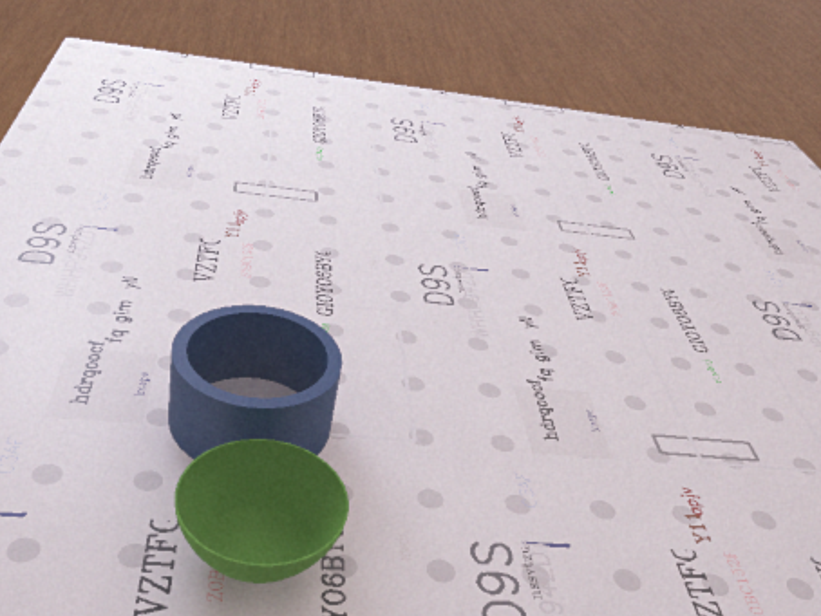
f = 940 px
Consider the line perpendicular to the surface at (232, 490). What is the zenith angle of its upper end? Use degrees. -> 54
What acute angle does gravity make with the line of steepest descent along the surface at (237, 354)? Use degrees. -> 0
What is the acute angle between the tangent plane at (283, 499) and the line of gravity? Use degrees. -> 39
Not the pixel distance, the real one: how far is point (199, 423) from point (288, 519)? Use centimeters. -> 7
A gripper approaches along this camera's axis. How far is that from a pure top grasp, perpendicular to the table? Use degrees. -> 57
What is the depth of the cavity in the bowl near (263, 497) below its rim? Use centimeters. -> 3
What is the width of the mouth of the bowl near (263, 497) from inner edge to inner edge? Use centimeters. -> 8
